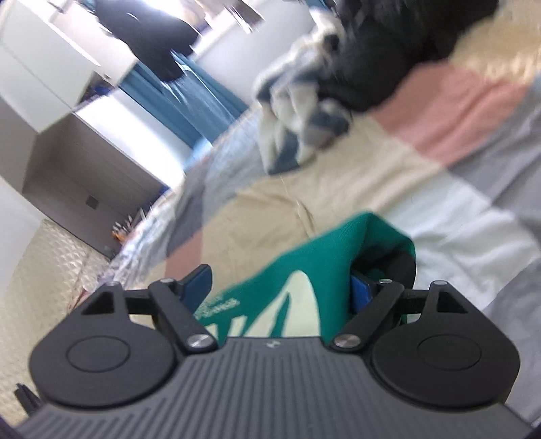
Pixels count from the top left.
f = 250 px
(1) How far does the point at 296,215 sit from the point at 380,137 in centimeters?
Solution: 17.0
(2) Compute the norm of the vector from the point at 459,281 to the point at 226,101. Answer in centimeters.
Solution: 203.2
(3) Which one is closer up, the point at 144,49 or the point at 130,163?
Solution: point at 144,49
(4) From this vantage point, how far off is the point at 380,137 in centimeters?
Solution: 33.2
